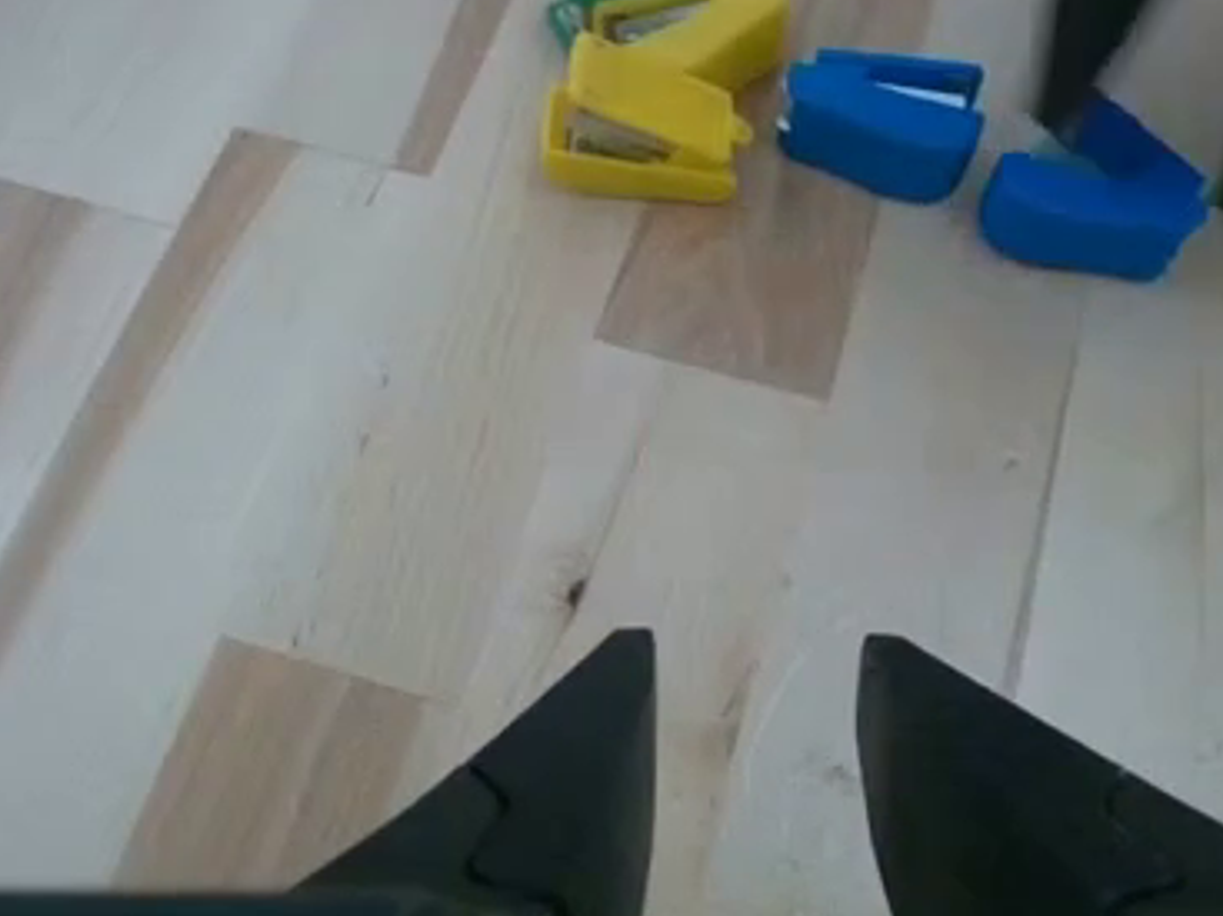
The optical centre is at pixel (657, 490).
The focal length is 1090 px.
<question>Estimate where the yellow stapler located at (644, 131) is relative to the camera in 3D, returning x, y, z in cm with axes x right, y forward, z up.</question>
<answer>(-0.3, 20.5, 6.8)</answer>
